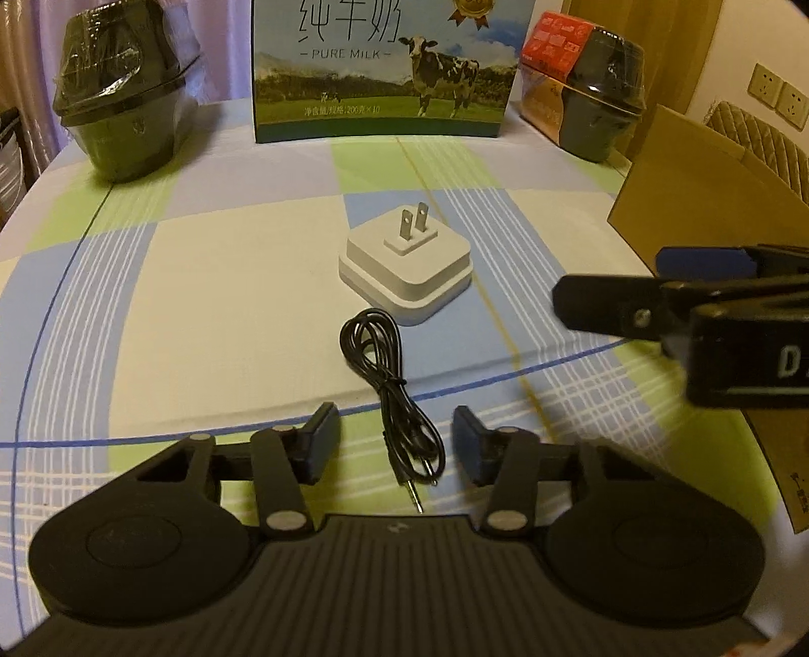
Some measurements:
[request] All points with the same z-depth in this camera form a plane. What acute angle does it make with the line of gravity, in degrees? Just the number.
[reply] 51
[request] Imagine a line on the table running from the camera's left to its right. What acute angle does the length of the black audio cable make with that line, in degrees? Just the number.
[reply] 64
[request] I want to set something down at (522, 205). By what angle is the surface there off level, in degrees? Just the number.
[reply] 0
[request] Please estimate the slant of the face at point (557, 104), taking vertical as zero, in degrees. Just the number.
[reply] 16
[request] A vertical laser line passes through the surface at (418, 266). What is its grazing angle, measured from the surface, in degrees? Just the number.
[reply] 85
